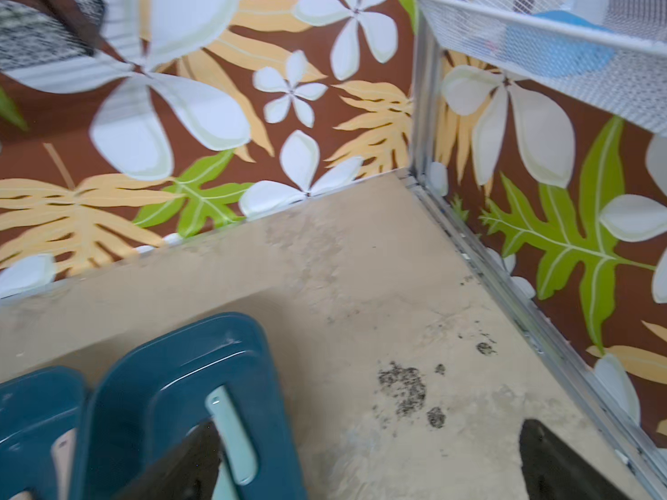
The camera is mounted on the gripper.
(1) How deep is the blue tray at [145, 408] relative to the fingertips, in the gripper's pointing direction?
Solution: 6.3 in
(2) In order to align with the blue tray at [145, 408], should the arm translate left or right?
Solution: Left
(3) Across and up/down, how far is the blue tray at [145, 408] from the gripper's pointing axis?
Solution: 9.3 in left, 7.2 in down
